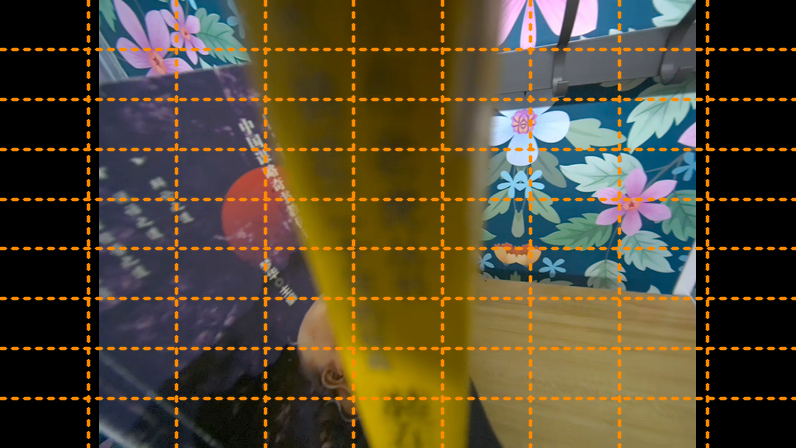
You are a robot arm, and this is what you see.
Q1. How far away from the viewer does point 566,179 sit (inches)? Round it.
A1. approx. 11 inches

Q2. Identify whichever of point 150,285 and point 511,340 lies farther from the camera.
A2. point 511,340

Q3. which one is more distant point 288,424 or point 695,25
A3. point 695,25

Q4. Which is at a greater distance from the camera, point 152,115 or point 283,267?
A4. point 283,267

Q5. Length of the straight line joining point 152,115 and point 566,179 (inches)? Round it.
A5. approx. 13 inches

